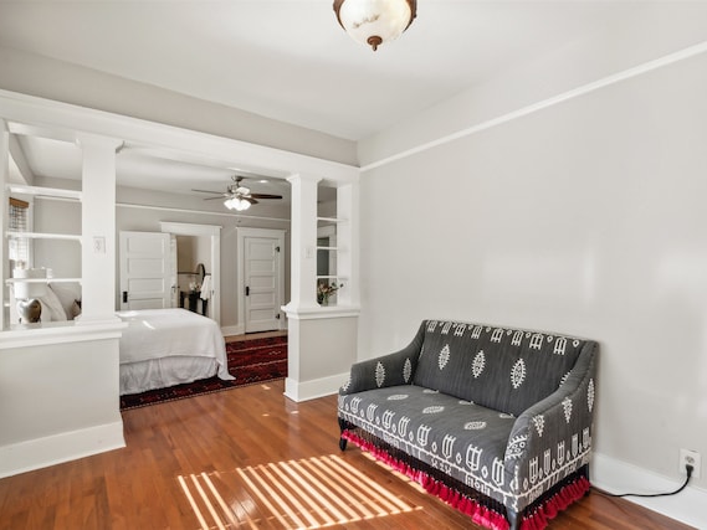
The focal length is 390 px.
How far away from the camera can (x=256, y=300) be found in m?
7.86

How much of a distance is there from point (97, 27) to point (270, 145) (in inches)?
59.8

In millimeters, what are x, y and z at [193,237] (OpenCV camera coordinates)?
(-3692, -631, 9241)

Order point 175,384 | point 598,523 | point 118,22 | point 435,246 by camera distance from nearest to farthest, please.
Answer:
1. point 598,523
2. point 118,22
3. point 435,246
4. point 175,384

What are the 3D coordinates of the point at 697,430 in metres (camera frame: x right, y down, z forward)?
(1.74, 0.84, 1.91)

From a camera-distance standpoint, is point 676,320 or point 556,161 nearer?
point 676,320

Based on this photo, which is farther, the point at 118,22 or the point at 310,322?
the point at 310,322

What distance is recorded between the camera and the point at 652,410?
2067 mm

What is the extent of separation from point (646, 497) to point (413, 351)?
1.63 m

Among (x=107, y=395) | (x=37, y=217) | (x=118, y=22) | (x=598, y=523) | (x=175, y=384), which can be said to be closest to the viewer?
(x=598, y=523)

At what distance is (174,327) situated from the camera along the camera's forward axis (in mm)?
4386

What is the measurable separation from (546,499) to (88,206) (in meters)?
3.34

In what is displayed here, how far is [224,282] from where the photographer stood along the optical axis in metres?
7.48

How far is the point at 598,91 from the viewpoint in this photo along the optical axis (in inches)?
90.7

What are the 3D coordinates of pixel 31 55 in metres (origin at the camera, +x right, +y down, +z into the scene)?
(-2.13, -1.39, 2.70)

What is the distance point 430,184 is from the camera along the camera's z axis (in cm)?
346

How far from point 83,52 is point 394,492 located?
344 centimetres

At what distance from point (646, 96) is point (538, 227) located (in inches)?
36.6

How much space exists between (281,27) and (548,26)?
5.24ft

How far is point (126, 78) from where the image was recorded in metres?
3.02

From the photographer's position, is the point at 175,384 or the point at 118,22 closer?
the point at 118,22

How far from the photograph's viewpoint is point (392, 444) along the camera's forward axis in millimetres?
2357

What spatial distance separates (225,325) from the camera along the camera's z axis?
24.6 feet
